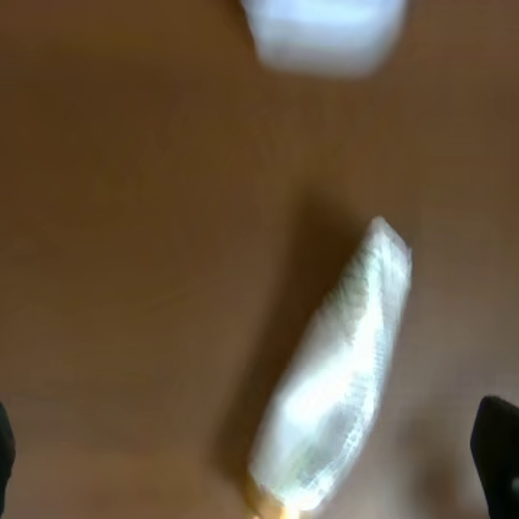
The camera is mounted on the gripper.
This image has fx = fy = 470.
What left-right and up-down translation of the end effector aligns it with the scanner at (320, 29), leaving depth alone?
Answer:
You'd go 4.9 cm to the right and 7.3 cm up.
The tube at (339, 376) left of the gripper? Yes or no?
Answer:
no
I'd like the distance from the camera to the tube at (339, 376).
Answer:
Depth: 29.4 cm.
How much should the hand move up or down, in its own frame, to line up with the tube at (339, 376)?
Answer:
The up/down offset of the tube at (339, 376) from the tool axis, in the tool frame, is 12.3 cm down.
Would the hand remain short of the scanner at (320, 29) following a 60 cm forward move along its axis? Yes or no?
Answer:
no
